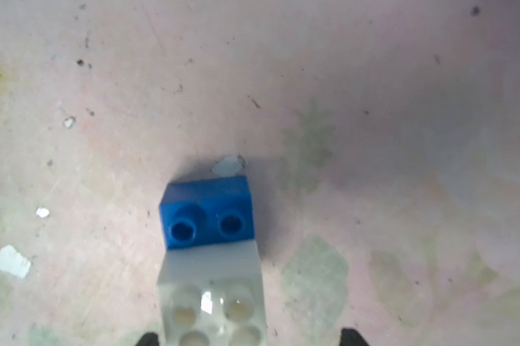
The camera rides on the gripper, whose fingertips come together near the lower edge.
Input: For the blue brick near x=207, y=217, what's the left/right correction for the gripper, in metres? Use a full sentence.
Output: The lateral offset of the blue brick near x=207, y=217 from the gripper fingertips is 0.012m to the left.
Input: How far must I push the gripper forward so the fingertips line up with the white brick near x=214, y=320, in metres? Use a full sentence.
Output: In the gripper's forward direction, the gap from the tips to the white brick near x=214, y=320 measures 0.007m.
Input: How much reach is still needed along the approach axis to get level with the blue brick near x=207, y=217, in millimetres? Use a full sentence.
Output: Along where the gripper points, the separation between its tips and the blue brick near x=207, y=217 is 30mm.
